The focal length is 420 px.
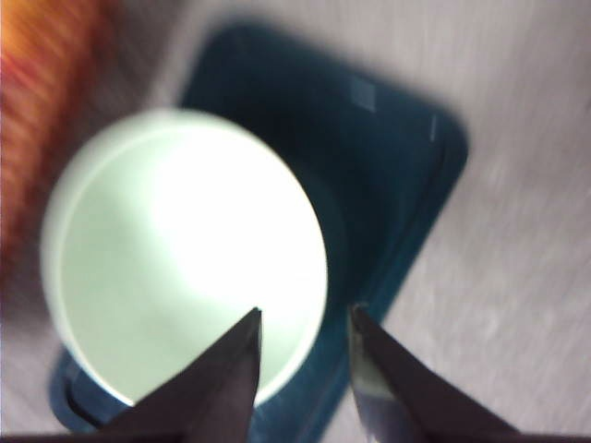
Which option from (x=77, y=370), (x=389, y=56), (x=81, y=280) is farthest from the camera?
(x=77, y=370)

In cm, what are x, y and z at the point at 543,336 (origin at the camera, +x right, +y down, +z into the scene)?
(12.5, 6.1, 21.9)

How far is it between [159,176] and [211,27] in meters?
0.10

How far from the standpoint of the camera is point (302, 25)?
0.779 feet

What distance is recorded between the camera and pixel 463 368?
0.741ft

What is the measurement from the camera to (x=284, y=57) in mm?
237

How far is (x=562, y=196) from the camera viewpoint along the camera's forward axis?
21.7cm

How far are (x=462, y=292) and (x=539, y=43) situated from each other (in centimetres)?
13.5

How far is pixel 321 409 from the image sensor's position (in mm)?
232

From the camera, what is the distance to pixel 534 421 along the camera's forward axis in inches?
8.65

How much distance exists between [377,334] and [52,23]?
21.4cm

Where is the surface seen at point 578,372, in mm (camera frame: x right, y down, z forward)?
(142, 79, 216)

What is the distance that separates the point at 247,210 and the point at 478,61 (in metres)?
0.15

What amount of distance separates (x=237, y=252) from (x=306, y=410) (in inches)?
3.82

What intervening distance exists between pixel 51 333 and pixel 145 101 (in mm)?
160

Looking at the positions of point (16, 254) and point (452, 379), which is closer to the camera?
point (452, 379)

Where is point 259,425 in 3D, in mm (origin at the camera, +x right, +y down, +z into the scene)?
(-26, 118, 241)

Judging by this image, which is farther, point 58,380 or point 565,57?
point 58,380

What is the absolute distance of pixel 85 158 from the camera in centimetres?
26.3

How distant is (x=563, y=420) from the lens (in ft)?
0.71

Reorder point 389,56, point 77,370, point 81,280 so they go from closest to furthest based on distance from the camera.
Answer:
point 81,280
point 389,56
point 77,370

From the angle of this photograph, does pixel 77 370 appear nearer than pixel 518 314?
No

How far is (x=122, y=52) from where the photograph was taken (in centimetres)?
25.7
